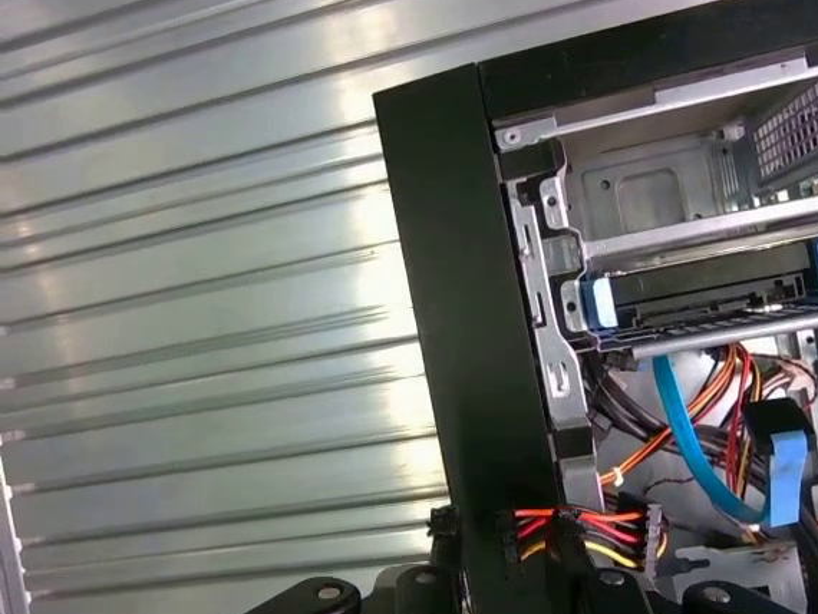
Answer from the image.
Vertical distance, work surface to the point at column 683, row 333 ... 15.0 centimeters
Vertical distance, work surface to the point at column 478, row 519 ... 17.9 centimeters
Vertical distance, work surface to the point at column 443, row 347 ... 17.8 centimeters
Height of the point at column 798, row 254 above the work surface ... 15.8 centimeters
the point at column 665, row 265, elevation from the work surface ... 15.9 centimeters
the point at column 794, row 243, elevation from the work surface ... 15.8 centimeters
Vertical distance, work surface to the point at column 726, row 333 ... 15.2 centimeters
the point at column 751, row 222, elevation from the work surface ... 15.9 centimeters
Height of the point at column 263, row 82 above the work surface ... 0.0 centimeters
